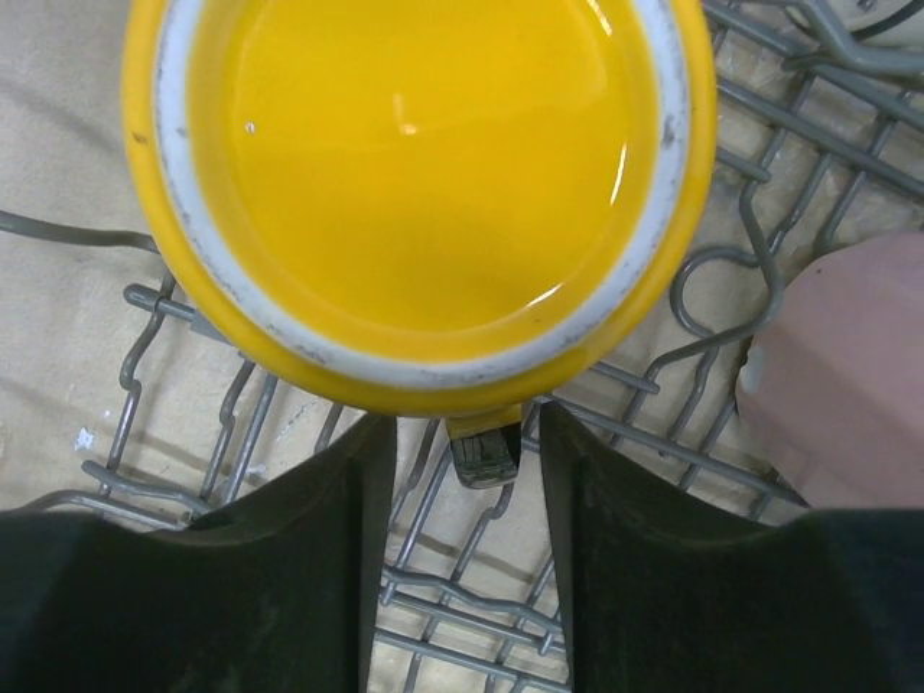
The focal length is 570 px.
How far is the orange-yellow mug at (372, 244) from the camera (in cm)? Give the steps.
Actual size ~ 7.4 cm
Edges: (158, 244), (687, 244)
Size in pixels = 687 - 158 = 529 px
Distance = focal length * actual size / size in pixels = 570 * 7.4 / 529 = 8.0 cm
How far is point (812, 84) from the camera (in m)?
0.161
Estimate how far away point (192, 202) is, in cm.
7.3
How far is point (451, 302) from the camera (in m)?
0.079
